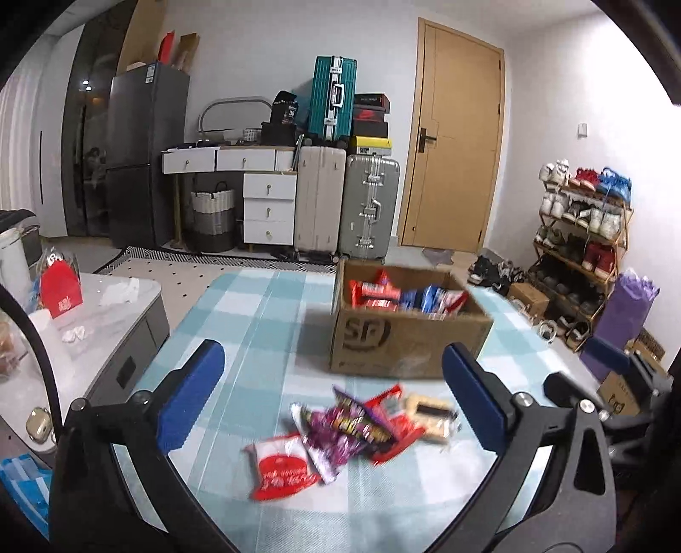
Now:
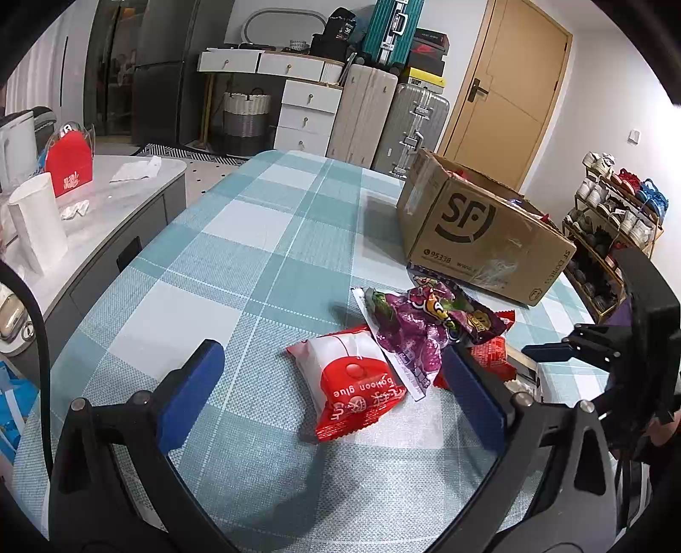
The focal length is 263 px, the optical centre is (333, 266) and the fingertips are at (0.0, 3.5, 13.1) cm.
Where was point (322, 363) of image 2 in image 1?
[259, 458]
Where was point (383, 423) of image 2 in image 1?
[306, 495]
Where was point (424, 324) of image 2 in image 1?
[336, 434]
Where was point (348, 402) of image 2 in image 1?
[271, 480]
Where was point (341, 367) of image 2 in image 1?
[271, 460]
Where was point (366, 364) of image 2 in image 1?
[287, 460]
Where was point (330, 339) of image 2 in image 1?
[267, 443]
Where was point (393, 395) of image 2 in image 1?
[304, 480]
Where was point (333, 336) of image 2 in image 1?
[269, 441]
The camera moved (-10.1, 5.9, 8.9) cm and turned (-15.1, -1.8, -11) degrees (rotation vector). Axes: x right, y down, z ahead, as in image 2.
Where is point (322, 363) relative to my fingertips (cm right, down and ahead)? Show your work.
Same point in image 1: (259, 458)
Lens distortion: too large to triangulate
Depth by eye ≈ 15.7 cm
Right of the camera ≈ -0.7 cm
Down from the camera ≈ 6.1 cm
Offset = (right, down, depth) − fingertips = (-0.7, 6.1, 15.7) − (0.0, 3.5, 13.1) = (-0.7, 2.6, 2.6) cm
Would the fingertips close on that exact spot? no
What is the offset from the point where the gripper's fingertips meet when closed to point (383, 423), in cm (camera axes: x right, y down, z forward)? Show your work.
Same point in image 1: (306, 495)
Lens distortion: too large to triangulate
Depth by eye ≈ 15.8 cm
Right of the camera ≈ 3.5 cm
Down from the camera ≈ 11.0 cm
Offset = (right, down, depth) − fingertips = (3.5, 11.0, 15.8) − (0.0, 3.5, 13.1) = (3.5, 7.5, 2.7) cm
Would the fingertips close on that exact spot? no
